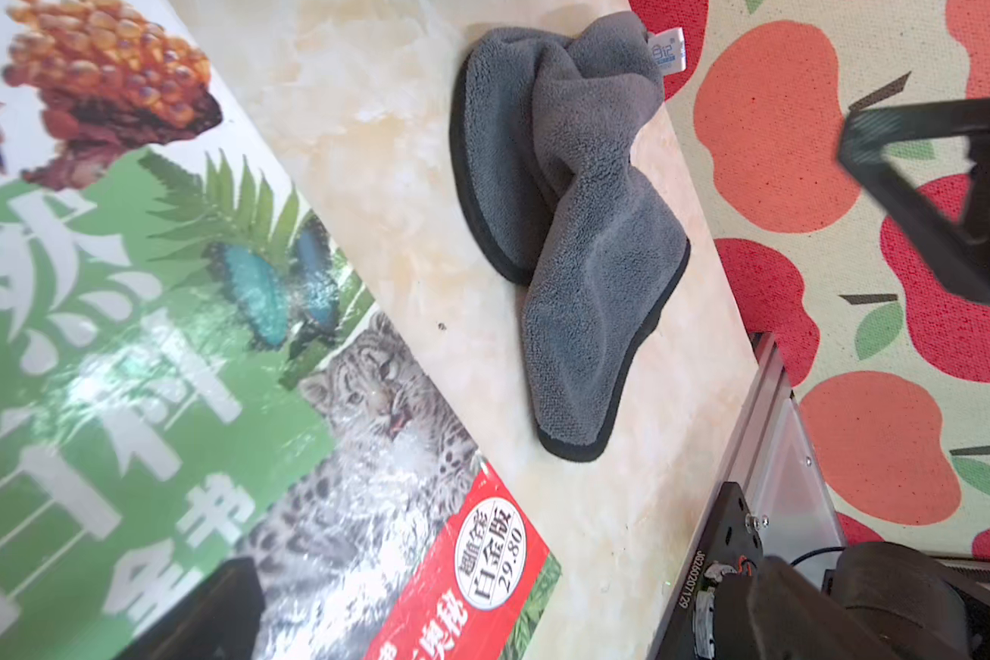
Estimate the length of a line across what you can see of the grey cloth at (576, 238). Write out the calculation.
True size ~ 21.7 cm
Edges: (542, 31), (609, 434)
Size in the image = sqrt((609 - 542)**2 + (434 - 31)**2) = 409 px
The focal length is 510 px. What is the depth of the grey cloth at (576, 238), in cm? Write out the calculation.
Distance from the camera = focal length * true size / size in the image = 510 * 21.7 / 409 = 27.1 cm
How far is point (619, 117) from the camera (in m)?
0.247
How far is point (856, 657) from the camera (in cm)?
7.0
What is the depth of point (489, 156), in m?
0.269
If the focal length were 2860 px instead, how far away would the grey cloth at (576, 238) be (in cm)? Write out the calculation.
Distance from the camera = focal length * true size / size in the image = 2860 * 21.7 / 409 = 151.7 cm
